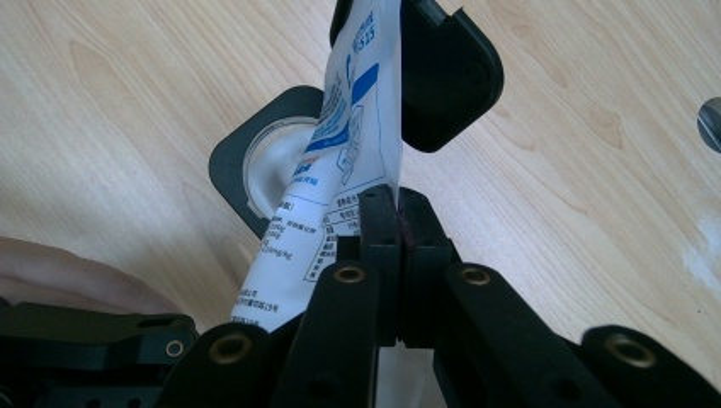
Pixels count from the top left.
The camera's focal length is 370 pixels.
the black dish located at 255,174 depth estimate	184 mm.
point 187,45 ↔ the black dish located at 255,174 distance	148 mm.
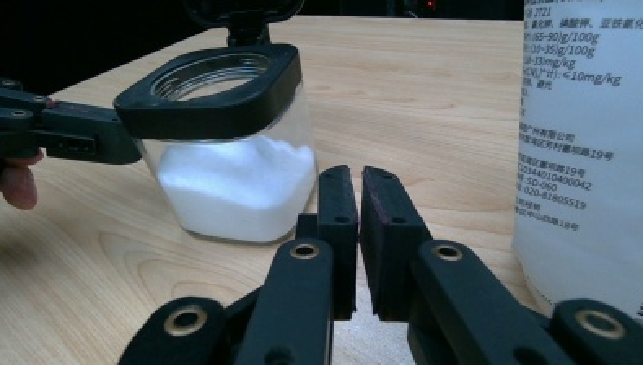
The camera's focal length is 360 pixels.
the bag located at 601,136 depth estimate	91 mm.
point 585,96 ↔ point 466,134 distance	155 mm.
